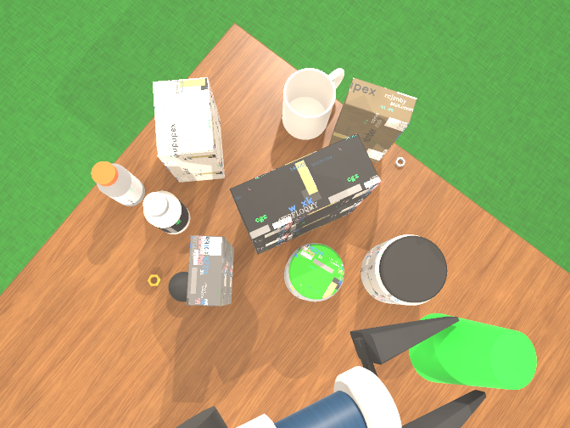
The camera sees the cup @ <476, 356> at a depth of 45.4 centimeters.
From where the picture was taken, the mug @ <309, 100> is about 80.6 centimeters away.
In camera coordinates, the box @ <305, 193> has a depth of 56.4 centimeters.
A straight line from the spot at <169, 283> to the box @ <305, 193> would be 27.8 centimeters long.
The spot at <448, 295> has a depth from the camera of 77.0 centimeters.
The image puts the spot at <210, 252> at a depth of 60.9 centimeters.
The distance from the mug @ <309, 100> to the spot at <113, 226> is 35.2 centimeters.
The camera sees the spot at <422, 245> at a depth of 64.5 centimeters.
